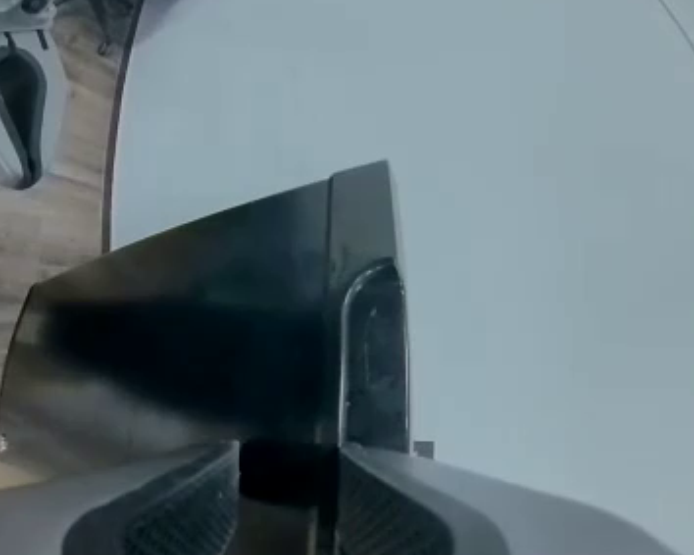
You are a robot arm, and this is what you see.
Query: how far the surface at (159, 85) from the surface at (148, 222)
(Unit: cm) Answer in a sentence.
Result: Measured point to point, the surface at (159, 85) and the surface at (148, 222) are 62.5 cm apart.
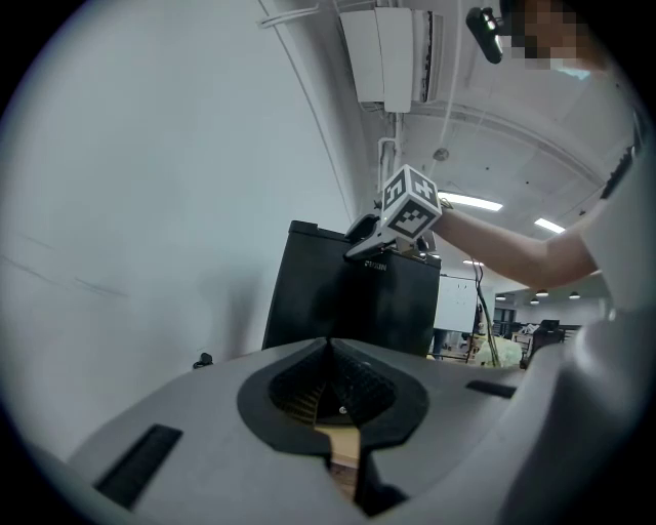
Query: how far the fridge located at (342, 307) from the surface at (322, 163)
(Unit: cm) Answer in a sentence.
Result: Measured point to point, the fridge located at (342, 307) and the surface at (322, 163) are 114.4 cm apart.
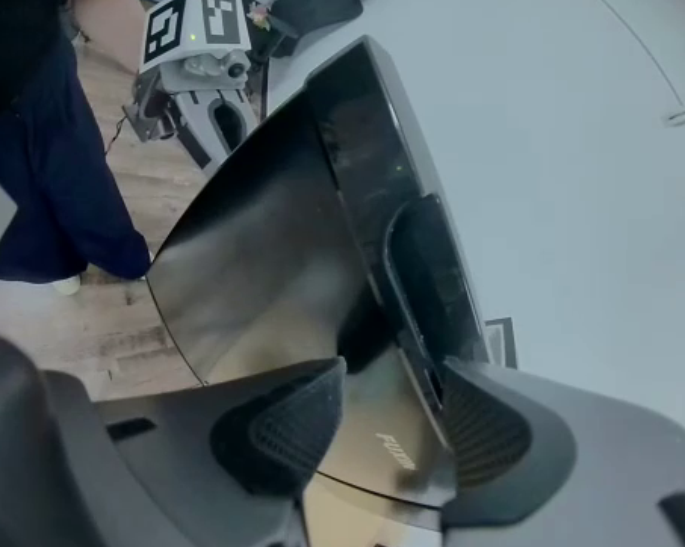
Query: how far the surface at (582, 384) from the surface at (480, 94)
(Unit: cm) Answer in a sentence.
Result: Measured point to point, the surface at (582, 384) and the surface at (480, 94) are 117.0 cm apart.
